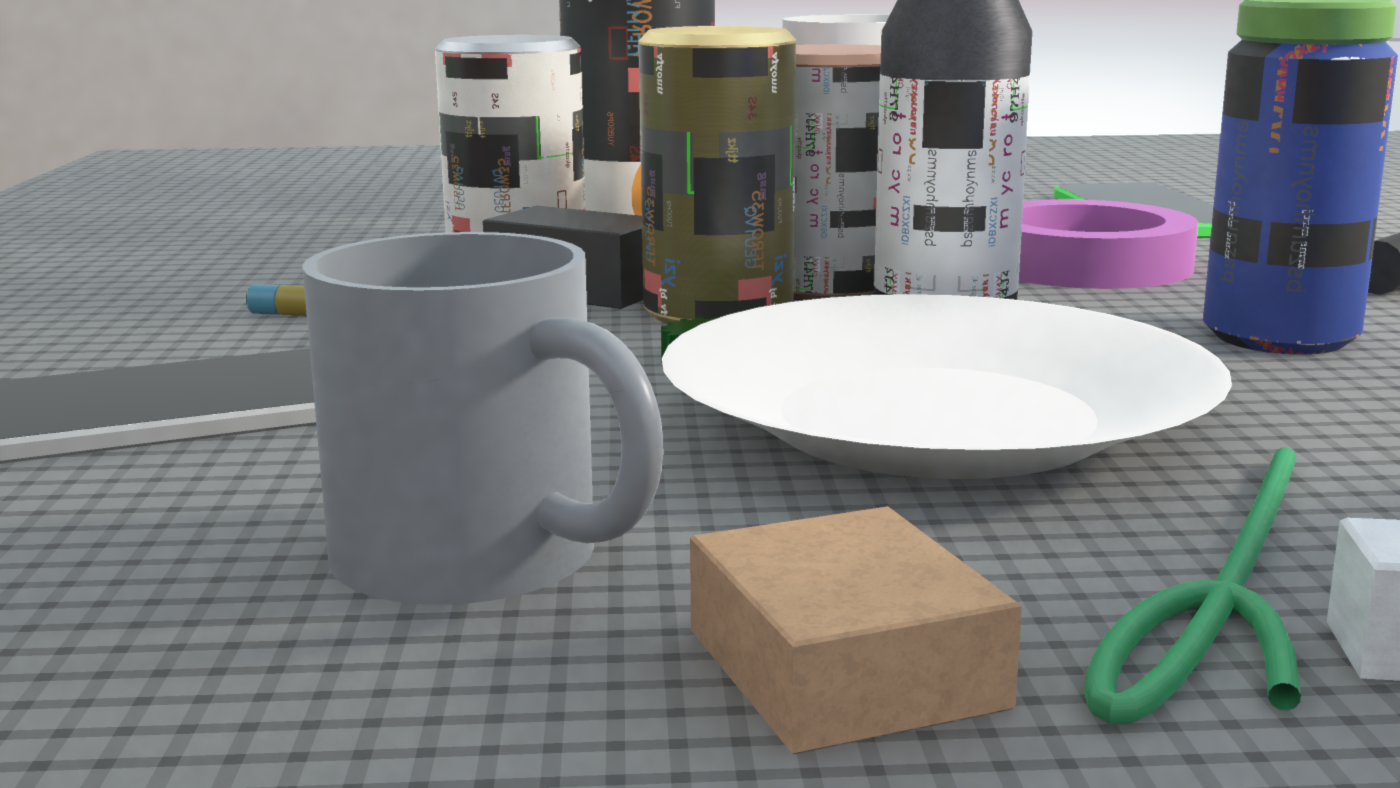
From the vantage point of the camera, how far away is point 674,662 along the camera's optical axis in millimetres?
343

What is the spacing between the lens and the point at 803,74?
0.647 metres

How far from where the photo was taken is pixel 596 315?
0.657m

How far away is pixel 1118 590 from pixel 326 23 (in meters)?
3.990

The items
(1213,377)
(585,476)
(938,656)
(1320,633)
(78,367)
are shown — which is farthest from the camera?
(78,367)

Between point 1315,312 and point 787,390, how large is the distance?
0.214m

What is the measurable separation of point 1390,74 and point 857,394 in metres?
0.238

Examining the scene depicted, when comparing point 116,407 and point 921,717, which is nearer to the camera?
point 921,717

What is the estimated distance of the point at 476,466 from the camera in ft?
1.196

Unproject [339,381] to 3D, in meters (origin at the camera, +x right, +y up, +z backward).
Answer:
(-0.088, 0.003, -0.365)

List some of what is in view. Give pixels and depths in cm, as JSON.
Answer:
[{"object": "jar", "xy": [1300, 173], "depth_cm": 56.3}]

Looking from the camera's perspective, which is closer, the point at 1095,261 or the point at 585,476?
the point at 585,476

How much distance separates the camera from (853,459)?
455 millimetres

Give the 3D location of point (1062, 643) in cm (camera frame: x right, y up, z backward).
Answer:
(8.5, -5.9, -35.1)

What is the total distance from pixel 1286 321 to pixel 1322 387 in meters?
0.043

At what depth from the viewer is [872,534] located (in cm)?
34.9

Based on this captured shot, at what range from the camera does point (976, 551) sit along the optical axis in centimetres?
40.3

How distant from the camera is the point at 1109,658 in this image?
0.329 m
